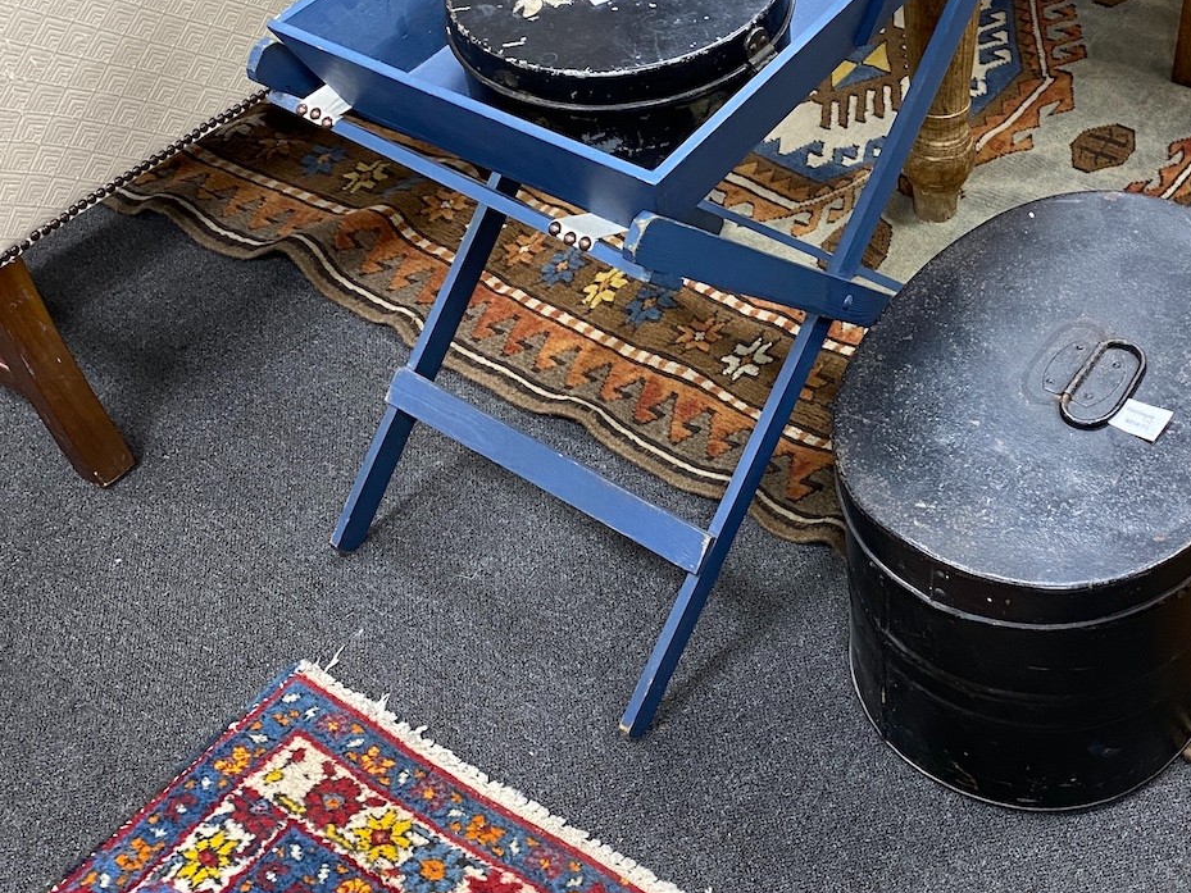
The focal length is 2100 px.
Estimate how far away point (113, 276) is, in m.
2.48
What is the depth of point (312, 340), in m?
2.38
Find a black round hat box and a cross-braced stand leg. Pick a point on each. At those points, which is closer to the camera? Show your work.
Black round hat box: at (1053, 492), depth ~ 173.4 cm
Cross-braced stand leg: at (424, 369), depth ~ 214.9 cm
Comparison: 173.4 < 214.9
Closer to the camera: black round hat box
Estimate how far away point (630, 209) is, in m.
1.65
